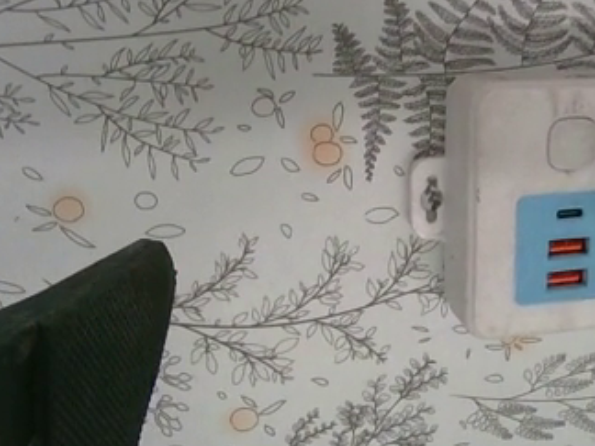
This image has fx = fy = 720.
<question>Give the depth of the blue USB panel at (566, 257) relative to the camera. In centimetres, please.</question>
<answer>20.7 cm</answer>
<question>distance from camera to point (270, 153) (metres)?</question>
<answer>0.223 m</answer>
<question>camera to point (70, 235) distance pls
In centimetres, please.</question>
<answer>22.7 cm</answer>
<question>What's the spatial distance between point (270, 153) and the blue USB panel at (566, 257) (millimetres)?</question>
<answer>95 mm</answer>
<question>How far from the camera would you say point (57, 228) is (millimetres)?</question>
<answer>226 mm</answer>
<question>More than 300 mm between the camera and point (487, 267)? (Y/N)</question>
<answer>N</answer>
